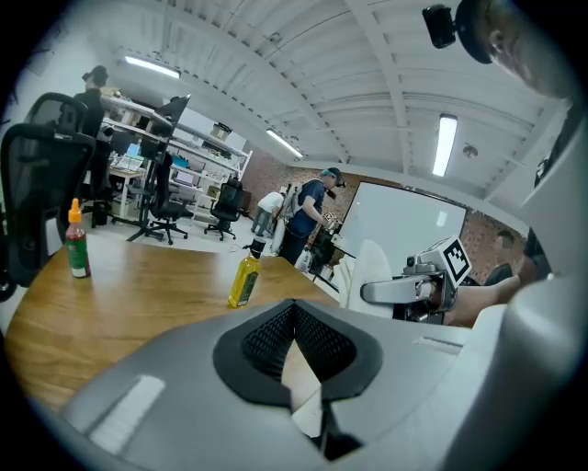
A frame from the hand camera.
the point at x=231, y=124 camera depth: 3.0m
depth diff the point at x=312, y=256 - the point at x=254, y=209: -2.4m
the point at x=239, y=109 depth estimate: 2.5m
